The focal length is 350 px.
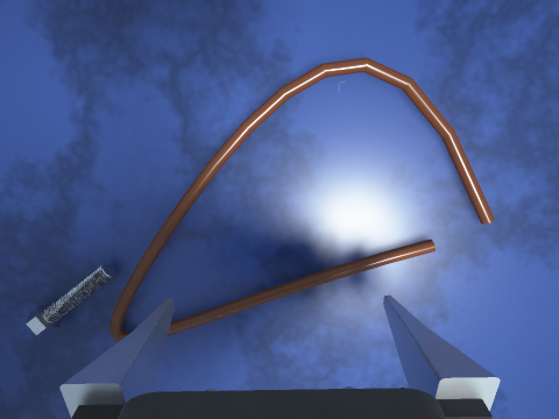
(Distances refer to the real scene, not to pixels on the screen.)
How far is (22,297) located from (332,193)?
162 mm

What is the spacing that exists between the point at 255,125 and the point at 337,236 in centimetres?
6.4

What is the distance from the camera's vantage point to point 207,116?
16.0cm

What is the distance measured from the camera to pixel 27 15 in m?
0.155

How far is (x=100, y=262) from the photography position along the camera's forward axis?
0.173m

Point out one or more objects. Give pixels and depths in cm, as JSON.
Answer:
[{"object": "bolt", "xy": [54, 313], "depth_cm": 16.8}]

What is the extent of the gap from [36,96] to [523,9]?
0.216m

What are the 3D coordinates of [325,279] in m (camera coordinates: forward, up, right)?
(0.165, -0.033, 0.021)

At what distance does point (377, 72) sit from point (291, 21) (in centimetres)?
4.3

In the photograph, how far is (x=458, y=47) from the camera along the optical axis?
152mm

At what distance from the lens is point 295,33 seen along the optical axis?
0.153 meters

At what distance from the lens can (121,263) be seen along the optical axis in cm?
17.3

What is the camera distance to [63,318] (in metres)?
0.179

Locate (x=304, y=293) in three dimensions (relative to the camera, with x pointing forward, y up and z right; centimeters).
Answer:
(17.3, -4.1, 1.2)

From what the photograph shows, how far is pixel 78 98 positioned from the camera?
16.0cm
